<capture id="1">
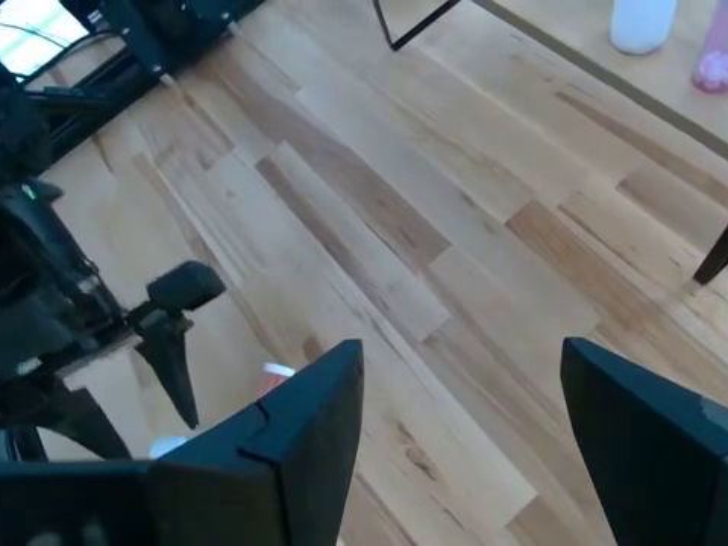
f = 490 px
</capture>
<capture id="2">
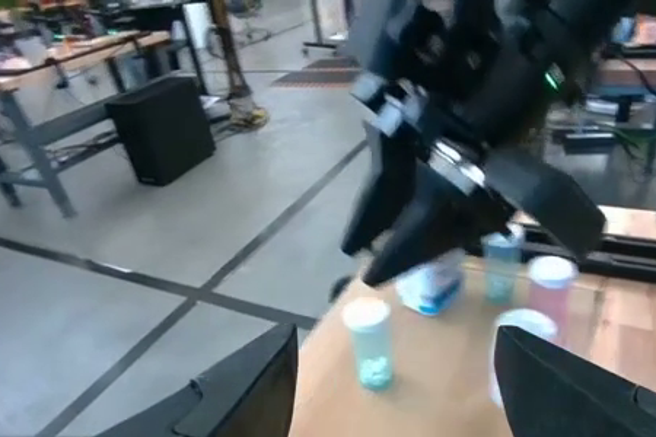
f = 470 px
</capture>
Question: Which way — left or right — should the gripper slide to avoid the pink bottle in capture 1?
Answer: Left.

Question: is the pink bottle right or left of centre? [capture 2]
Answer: Right.

